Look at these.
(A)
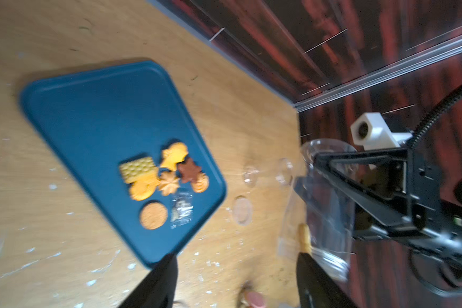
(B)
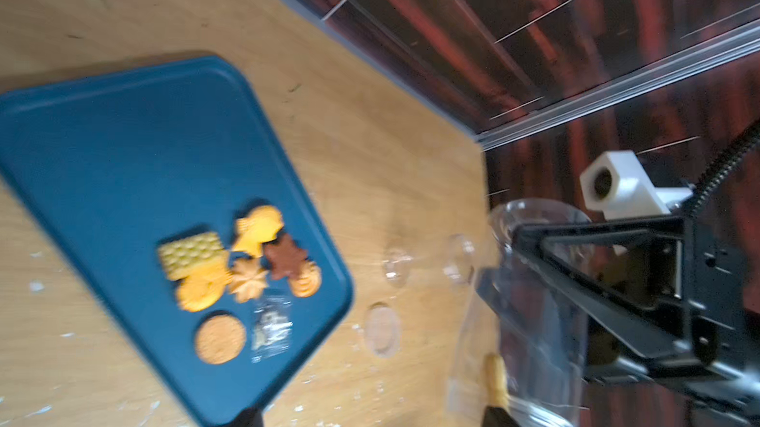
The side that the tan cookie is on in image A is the left.
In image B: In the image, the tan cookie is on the left.
